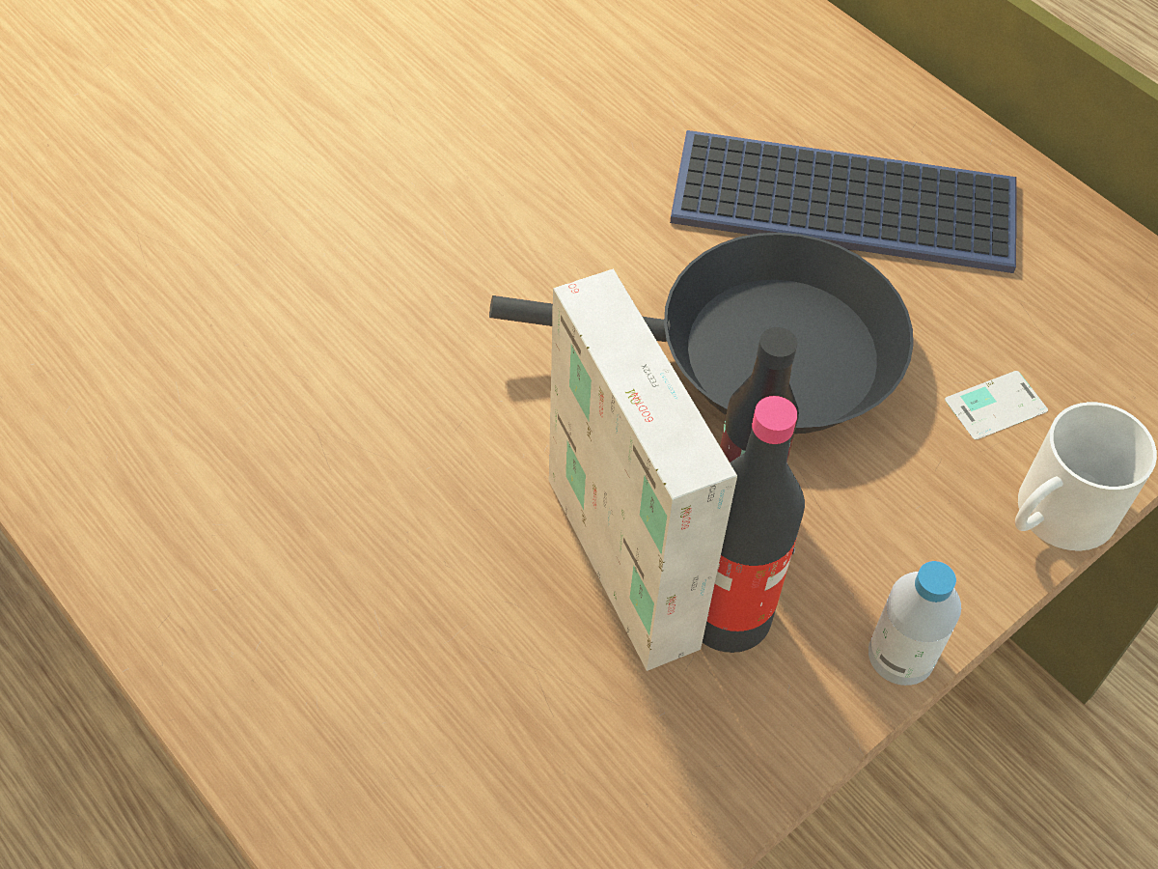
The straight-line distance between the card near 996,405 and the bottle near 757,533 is 43 centimetres.
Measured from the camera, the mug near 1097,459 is 137 centimetres away.
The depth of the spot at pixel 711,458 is 107 centimetres.
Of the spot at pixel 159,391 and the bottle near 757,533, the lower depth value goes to the bottle near 757,533.
